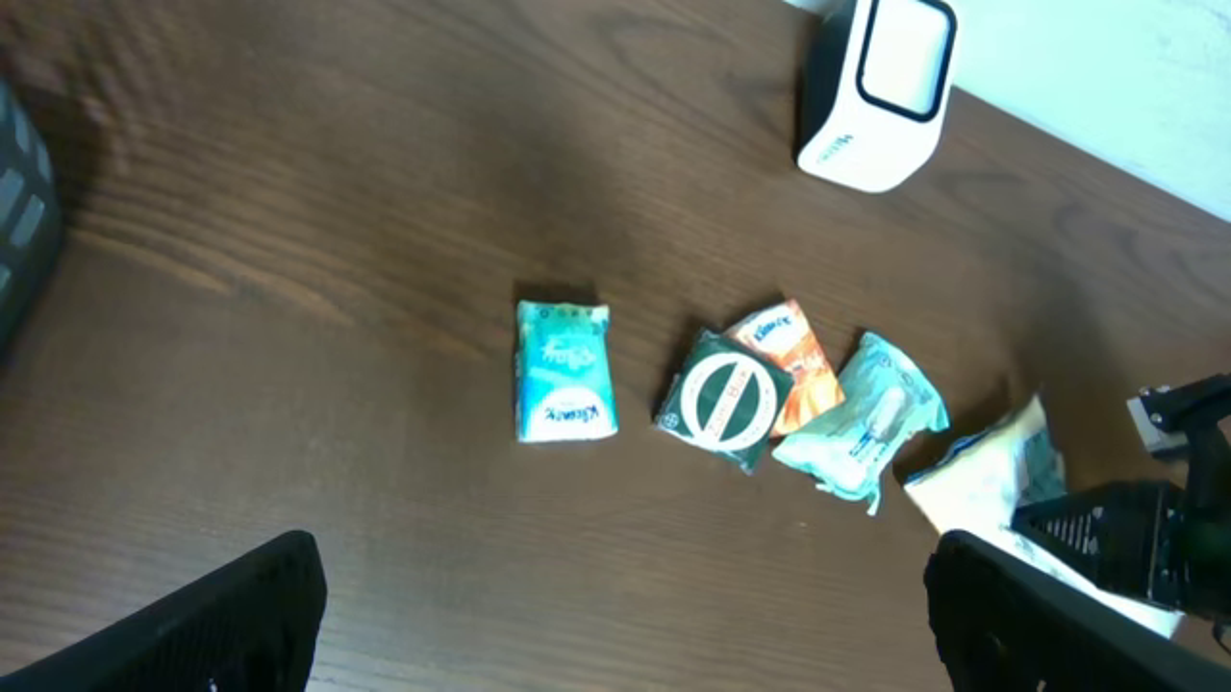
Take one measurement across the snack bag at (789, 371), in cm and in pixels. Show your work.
Real size ≈ 7.2 cm
Endpoints: (761, 312), (811, 418)
Size in the image = sqrt((811 - 761)^2 + (418 - 312)^2) = 117 px
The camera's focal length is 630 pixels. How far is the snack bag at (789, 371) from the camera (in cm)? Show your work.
Distance from the camera = focal length * real size / size in the image = 630 * 7.2 / 117 = 38.8 cm
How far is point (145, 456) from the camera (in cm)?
28.7
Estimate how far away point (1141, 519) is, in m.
0.342
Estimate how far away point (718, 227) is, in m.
0.427
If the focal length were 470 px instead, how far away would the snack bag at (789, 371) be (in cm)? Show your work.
Distance from the camera = focal length * real size / size in the image = 470 * 7.2 / 117 = 28.9 cm
